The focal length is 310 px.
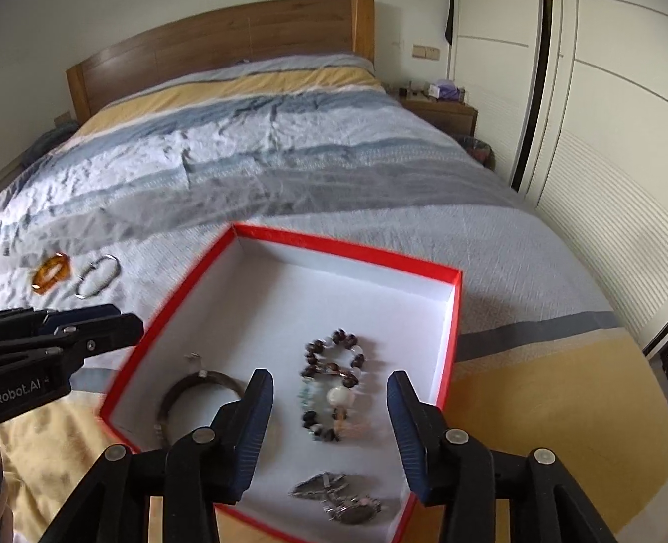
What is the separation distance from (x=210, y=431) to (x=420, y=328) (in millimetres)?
187

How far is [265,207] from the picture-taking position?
357 mm

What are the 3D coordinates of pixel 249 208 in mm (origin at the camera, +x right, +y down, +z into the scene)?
(-102, -77, 358)

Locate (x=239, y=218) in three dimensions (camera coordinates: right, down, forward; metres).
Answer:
(-0.109, -0.064, 0.343)

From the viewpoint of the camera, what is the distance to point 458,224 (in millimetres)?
333

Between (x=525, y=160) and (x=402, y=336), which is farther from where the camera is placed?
(x=525, y=160)

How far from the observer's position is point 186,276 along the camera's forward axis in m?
0.23

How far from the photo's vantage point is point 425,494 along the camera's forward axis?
0.06 m

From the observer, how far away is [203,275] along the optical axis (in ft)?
0.81

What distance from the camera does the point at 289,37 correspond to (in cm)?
128.2

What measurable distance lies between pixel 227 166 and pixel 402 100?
121.7 cm

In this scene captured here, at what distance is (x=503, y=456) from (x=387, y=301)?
185mm

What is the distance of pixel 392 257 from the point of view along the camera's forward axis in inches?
9.28

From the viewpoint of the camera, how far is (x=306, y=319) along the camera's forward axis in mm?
240

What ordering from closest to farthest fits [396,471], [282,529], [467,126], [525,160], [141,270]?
[282,529] < [396,471] < [141,270] < [525,160] < [467,126]

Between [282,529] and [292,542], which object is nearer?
[292,542]

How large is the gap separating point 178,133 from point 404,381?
0.90 meters

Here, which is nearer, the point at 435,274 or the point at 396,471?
the point at 396,471

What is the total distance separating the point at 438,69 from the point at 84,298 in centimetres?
204.2

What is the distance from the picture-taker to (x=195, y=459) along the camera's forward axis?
0.06 meters

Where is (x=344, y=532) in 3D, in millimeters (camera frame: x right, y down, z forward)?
(7, 149, 129)

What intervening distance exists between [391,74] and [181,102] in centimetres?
119.3

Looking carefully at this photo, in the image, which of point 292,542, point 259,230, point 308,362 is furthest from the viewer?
point 259,230
